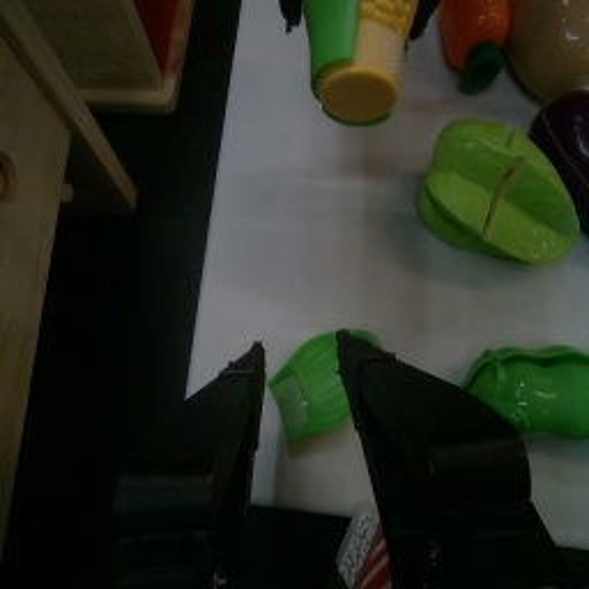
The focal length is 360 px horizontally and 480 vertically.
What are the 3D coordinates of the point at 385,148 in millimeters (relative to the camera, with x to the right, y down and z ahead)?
(48, -60, 194)

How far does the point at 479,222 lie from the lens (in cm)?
15.5

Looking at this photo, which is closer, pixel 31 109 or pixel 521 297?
pixel 31 109

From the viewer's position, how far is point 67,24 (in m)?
0.180

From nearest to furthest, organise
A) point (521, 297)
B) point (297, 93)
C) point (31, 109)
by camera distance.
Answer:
point (31, 109), point (521, 297), point (297, 93)

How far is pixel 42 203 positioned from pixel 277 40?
0.146 metres

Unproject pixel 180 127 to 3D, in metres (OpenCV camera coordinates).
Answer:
(-0.066, -0.073, 0.206)

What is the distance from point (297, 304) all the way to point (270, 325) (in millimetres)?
15

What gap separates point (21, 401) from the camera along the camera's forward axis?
0.409 feet

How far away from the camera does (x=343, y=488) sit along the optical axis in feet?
0.504

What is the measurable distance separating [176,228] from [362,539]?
14.3 centimetres

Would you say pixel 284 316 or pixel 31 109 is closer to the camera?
pixel 31 109

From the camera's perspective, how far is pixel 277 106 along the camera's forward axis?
202 mm

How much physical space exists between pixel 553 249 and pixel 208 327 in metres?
0.159

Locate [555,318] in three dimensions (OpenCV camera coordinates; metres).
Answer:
(0.122, 0.008, 0.167)

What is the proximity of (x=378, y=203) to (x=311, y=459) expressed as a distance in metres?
0.100

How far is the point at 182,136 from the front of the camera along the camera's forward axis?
8.06 inches

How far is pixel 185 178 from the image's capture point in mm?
198

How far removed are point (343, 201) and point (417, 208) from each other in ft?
0.124

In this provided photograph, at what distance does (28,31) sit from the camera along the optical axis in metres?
0.121

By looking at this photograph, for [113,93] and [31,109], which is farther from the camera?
[113,93]

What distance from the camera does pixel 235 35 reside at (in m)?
0.223

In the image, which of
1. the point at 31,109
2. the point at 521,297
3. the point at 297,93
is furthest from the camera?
the point at 297,93
